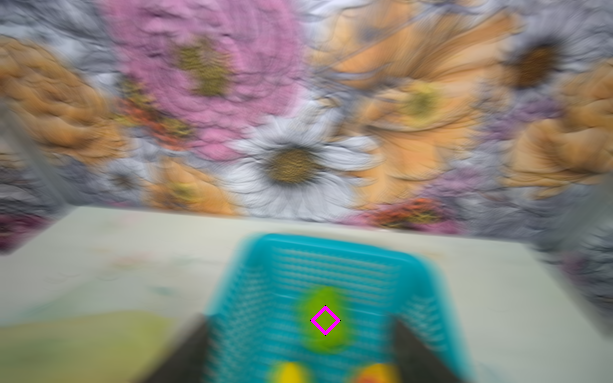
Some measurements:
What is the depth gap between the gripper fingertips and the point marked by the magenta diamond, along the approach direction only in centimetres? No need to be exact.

12

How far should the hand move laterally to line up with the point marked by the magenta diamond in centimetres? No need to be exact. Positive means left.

-3

